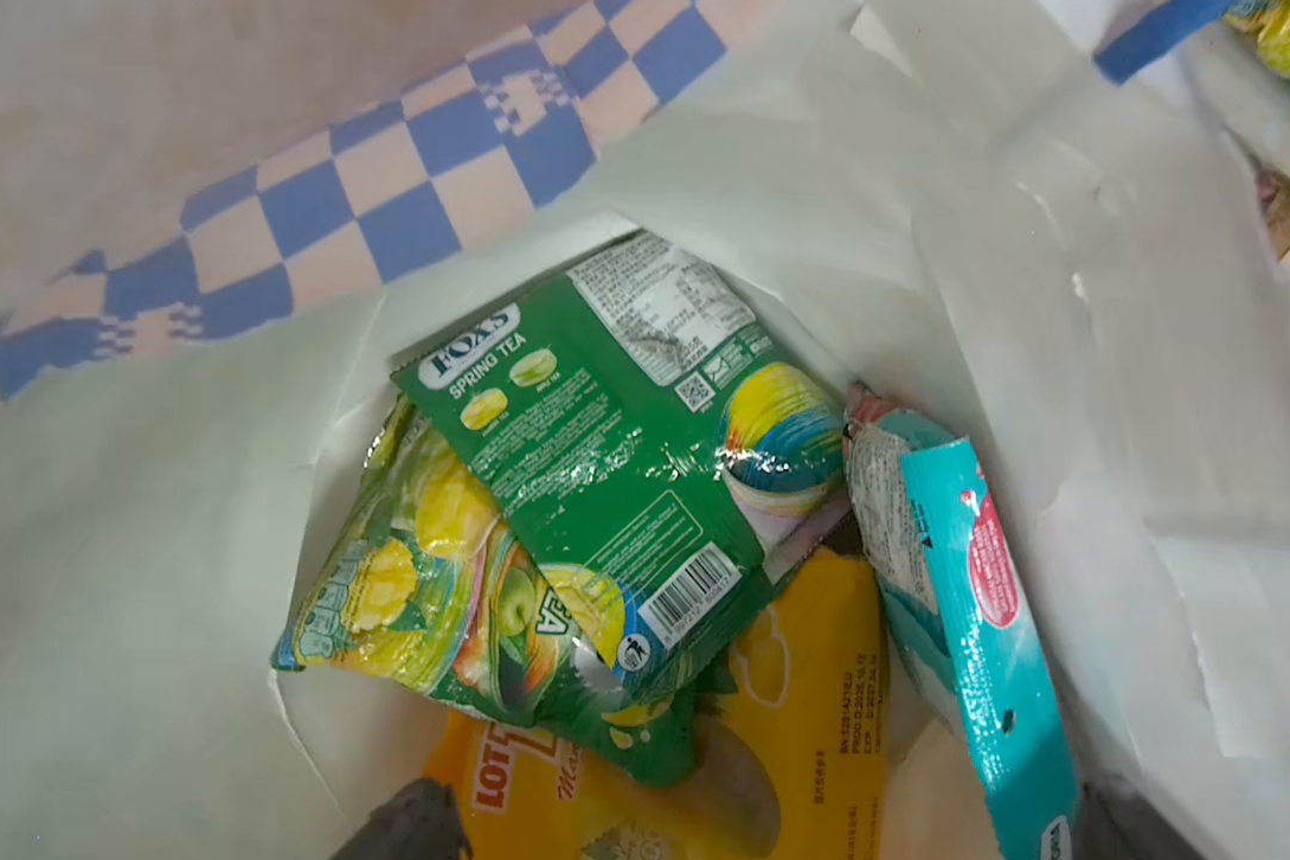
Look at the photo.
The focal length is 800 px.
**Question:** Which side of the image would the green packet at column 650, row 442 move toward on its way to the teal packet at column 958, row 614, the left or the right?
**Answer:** right

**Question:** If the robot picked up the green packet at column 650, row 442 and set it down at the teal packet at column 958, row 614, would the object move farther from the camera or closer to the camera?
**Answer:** closer

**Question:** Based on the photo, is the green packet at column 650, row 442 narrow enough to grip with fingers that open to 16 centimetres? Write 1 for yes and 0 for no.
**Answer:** 1

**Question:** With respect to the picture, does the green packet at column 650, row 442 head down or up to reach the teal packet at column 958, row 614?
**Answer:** down

